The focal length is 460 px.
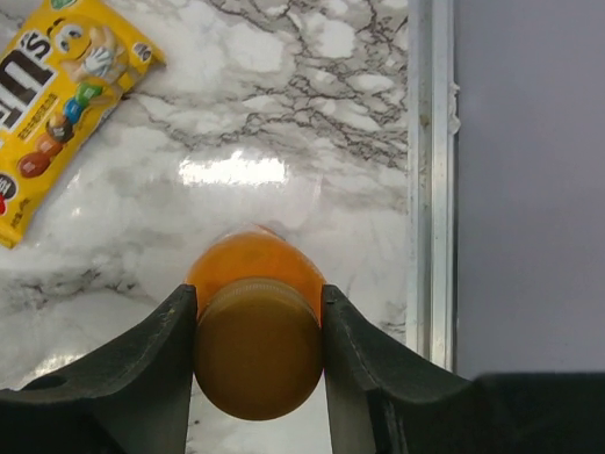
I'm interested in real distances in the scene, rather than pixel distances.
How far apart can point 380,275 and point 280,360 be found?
0.15 metres

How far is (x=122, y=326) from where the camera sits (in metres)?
0.23

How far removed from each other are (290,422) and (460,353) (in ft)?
0.39

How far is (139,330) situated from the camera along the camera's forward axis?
10.2cm

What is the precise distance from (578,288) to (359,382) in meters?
0.18

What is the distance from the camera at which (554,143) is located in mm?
224

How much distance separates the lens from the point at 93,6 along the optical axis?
208 millimetres

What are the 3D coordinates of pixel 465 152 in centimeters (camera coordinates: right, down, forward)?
(10.2, -4.7, 29.3)

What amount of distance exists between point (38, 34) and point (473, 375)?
30.4 cm

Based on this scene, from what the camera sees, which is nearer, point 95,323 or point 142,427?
point 142,427

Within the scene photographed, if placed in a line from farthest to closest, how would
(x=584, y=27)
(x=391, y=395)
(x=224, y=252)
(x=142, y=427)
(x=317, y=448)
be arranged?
(x=317, y=448), (x=584, y=27), (x=224, y=252), (x=142, y=427), (x=391, y=395)

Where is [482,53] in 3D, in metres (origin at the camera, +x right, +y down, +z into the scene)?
(0.107, -0.103, 0.277)

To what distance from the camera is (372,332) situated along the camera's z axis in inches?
4.03

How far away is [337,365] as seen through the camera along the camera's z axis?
110mm

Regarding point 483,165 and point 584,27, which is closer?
point 584,27

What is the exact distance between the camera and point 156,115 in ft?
0.77

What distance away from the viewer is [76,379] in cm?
7.5

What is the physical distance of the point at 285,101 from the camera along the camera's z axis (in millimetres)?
249

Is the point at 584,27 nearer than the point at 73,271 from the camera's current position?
Yes

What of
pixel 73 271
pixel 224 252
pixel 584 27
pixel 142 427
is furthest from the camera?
pixel 73 271

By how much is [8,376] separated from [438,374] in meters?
0.23

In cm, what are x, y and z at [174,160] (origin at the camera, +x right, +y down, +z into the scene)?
(-6.7, -3.5, 23.8)

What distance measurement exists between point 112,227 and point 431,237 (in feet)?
0.60
